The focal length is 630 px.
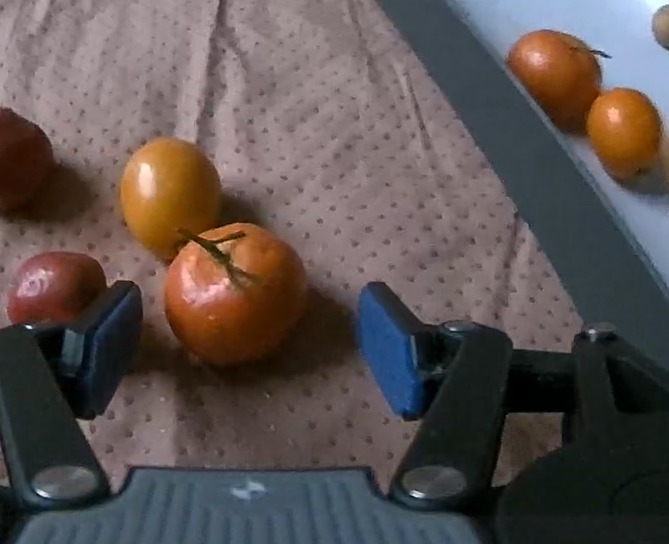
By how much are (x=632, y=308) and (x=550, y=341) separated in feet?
0.100

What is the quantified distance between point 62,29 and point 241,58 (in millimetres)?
86

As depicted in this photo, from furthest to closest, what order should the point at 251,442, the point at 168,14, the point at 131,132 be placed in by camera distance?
the point at 168,14 > the point at 131,132 > the point at 251,442

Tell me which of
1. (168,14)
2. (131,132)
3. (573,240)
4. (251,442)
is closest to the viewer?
(251,442)

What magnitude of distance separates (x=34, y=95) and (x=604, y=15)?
291mm

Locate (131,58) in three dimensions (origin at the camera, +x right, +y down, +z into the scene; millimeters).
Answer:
(-86, -90, 244)

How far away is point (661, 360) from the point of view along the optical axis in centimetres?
16.7

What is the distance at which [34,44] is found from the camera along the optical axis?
241 millimetres

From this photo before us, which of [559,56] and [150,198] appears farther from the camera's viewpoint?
[559,56]

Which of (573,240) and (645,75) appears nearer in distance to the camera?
(573,240)

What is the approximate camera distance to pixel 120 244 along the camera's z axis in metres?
0.200

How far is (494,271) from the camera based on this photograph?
8.25 inches

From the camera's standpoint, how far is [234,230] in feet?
0.567

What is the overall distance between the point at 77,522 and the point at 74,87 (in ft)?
0.720

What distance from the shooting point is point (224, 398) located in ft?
0.578

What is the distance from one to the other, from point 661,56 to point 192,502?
1.068 feet

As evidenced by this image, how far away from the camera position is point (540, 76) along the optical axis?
22.9 cm

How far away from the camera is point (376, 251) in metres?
0.206

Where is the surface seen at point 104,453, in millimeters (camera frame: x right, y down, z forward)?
(-62, 53, 162)

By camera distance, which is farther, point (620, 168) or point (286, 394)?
point (620, 168)

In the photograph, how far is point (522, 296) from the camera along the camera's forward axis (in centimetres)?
20.4

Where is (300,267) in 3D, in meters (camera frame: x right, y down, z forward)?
(-0.009, -0.001, 0.174)

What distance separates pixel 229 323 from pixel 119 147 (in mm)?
97
